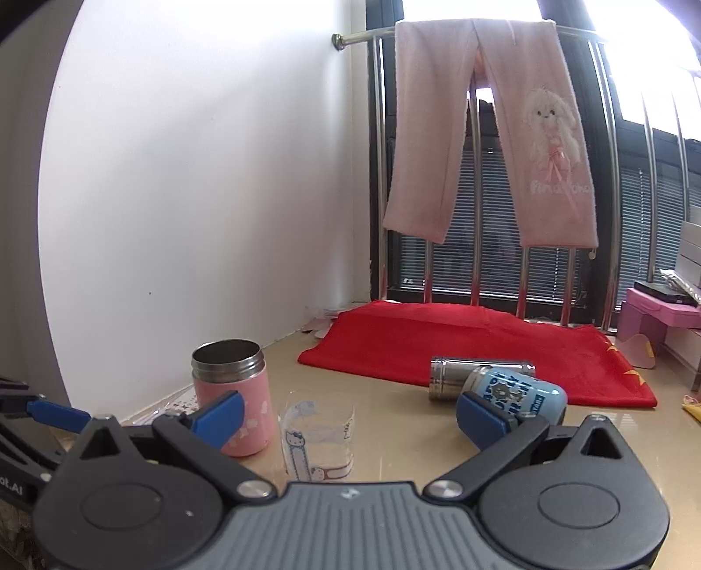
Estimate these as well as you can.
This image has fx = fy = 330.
> As seen in the photo, which lies farther from the camera: point (162, 195) or point (489, 311)?
point (489, 311)
> Camera-to-point (319, 523) range?
47 millimeters
> How much more distant from the viewpoint is point (242, 152) than point (190, 428)?
440 millimeters
> Nearer to camera: point (417, 301), or point (426, 359)?
point (426, 359)
